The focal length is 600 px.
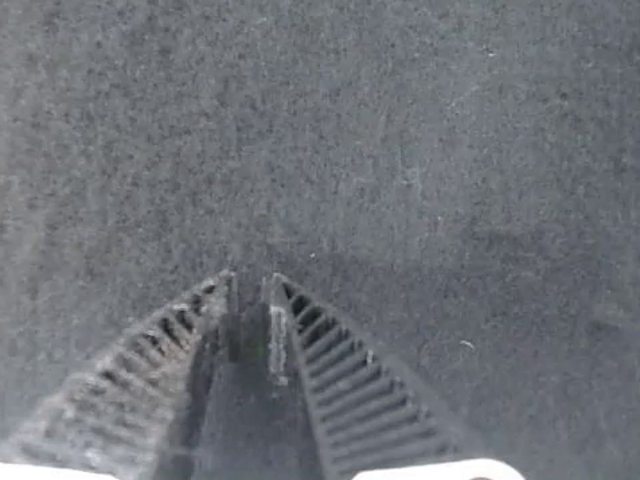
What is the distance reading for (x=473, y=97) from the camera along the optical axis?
151 millimetres

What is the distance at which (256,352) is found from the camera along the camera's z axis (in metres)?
0.138

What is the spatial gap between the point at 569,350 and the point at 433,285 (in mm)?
35

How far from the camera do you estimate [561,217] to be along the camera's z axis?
0.492ft

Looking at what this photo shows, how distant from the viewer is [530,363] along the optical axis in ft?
0.472

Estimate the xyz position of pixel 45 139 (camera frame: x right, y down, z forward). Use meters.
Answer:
(-0.062, -0.023, 0.135)

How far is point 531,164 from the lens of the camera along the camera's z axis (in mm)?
150

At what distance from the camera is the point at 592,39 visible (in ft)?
0.510

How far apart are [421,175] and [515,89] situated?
37 millimetres

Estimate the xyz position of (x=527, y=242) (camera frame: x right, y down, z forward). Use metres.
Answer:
(0.050, 0.001, 0.147)

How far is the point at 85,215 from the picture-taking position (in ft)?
0.445

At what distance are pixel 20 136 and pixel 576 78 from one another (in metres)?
0.136

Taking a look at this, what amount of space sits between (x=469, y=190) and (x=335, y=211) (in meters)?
0.033

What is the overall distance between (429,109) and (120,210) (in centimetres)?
7.7

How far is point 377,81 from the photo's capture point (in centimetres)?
14.6

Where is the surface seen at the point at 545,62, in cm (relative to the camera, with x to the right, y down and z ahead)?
(5.8, -4.6, 15.6)

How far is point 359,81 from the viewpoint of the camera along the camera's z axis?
145 millimetres

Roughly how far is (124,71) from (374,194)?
0.064 meters
